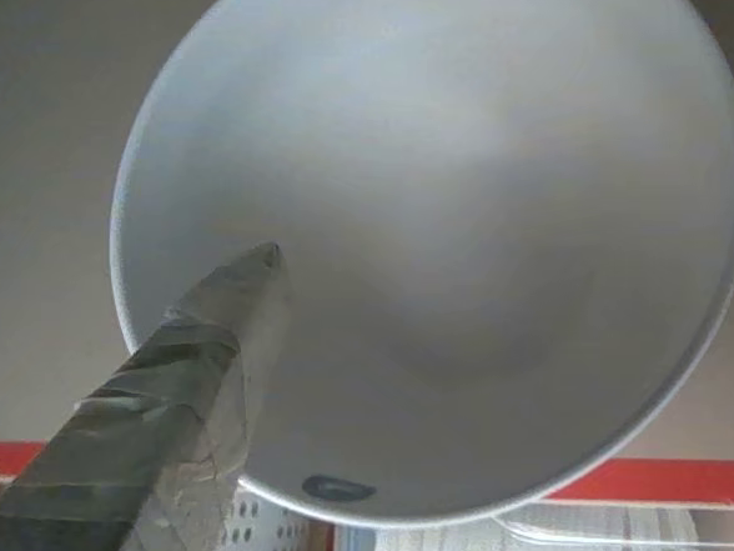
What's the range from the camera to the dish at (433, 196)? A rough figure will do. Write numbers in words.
twenty centimetres

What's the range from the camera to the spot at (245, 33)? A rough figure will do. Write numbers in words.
eighteen centimetres

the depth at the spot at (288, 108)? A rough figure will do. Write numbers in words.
nineteen centimetres

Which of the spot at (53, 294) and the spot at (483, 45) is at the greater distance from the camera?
the spot at (53, 294)

